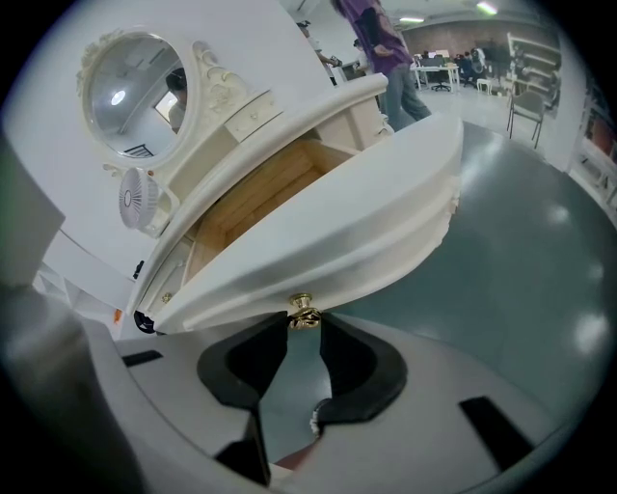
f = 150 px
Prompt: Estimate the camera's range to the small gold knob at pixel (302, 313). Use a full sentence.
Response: The depth of the small gold knob at pixel (302, 313) is 10.8cm.

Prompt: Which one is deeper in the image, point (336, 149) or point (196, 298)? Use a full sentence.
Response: For point (196, 298) versus point (336, 149), the deeper object is point (336, 149).

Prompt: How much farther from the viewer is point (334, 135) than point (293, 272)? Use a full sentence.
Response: The camera's distance to point (334, 135) is greater than its distance to point (293, 272) by 11.7cm.

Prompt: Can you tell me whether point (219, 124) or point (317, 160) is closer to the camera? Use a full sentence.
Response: For point (219, 124) versus point (317, 160), closer to the camera is point (317, 160).

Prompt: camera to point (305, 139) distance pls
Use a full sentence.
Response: Point (305, 139) appears at a camera distance of 22.6cm.

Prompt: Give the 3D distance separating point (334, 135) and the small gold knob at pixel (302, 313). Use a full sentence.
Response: Point (334, 135) and the small gold knob at pixel (302, 313) are 26.7cm apart.

